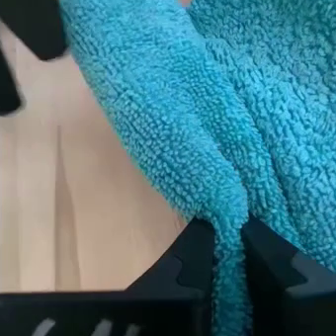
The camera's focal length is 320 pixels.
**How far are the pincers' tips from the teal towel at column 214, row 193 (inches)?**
0.6 in.

